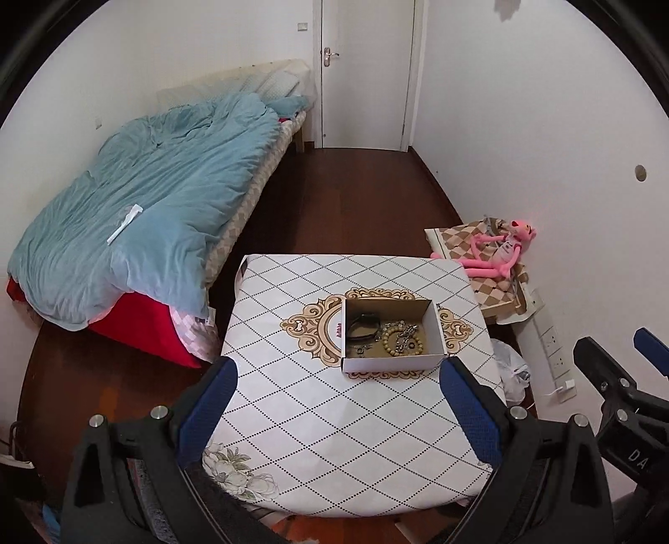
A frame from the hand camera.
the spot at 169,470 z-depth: 0.043 meters.
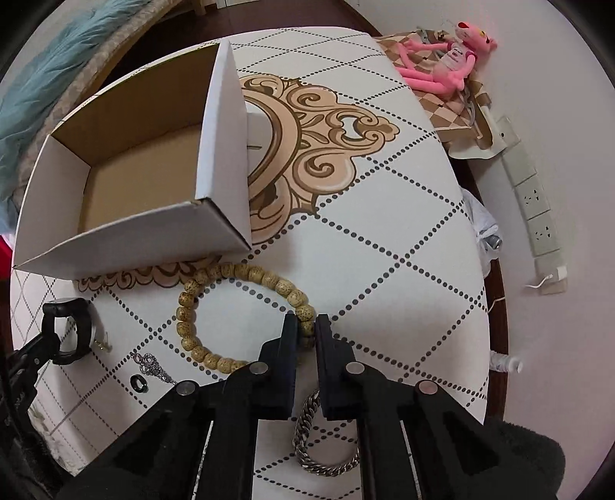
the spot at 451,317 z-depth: 0.130 meters.
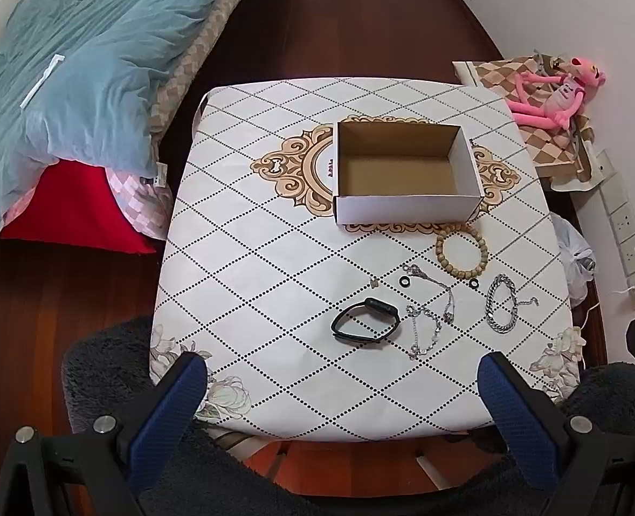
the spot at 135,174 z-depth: 0.511 meters.
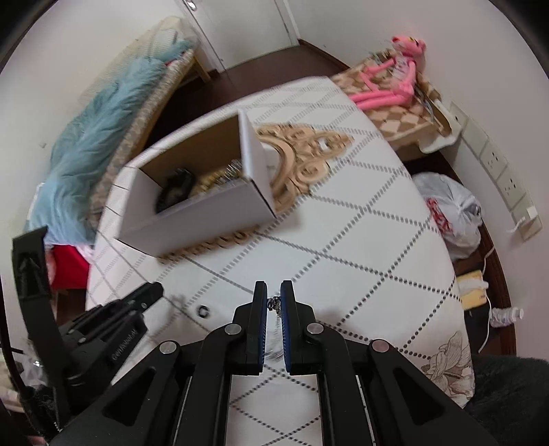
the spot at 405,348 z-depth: 0.131 meters.
